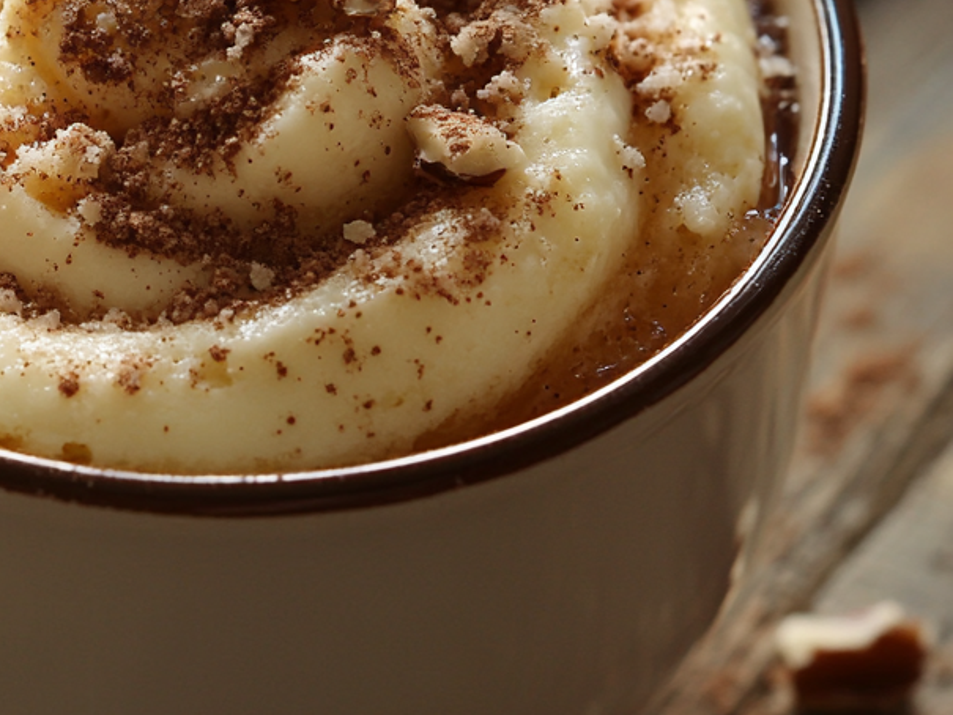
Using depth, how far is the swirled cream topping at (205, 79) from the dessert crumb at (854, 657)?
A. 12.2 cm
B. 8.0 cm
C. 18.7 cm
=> B
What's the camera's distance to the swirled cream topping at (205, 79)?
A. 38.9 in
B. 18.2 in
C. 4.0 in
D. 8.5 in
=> D
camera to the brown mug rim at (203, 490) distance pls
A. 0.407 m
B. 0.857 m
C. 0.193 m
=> C
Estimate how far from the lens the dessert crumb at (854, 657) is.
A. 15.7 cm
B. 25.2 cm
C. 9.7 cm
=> B
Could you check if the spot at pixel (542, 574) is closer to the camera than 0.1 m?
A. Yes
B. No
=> B
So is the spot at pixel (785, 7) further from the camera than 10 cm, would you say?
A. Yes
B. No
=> A
